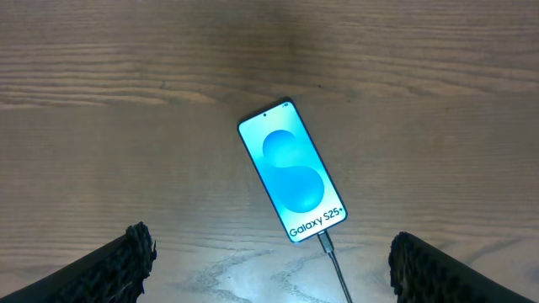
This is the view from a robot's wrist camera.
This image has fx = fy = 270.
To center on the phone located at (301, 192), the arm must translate right.
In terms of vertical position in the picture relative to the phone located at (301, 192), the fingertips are further down.
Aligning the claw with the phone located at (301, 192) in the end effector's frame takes 3.5cm to the right and 11.2cm down.
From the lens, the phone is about 32.1cm away.
